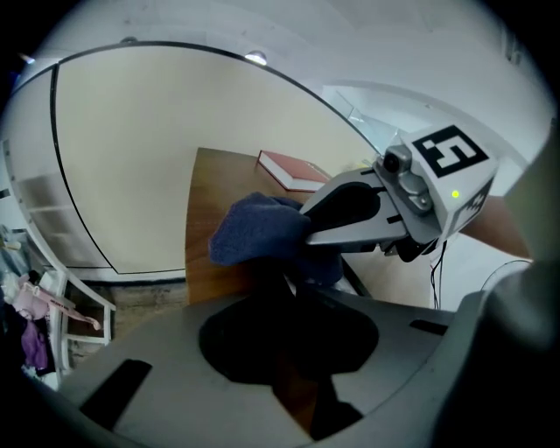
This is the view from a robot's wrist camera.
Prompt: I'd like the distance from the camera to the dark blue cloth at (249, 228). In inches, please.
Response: approximately 4.0 inches

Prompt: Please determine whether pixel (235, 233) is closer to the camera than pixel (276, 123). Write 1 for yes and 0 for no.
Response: 1

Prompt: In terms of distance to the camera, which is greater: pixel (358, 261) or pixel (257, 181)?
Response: pixel (257, 181)

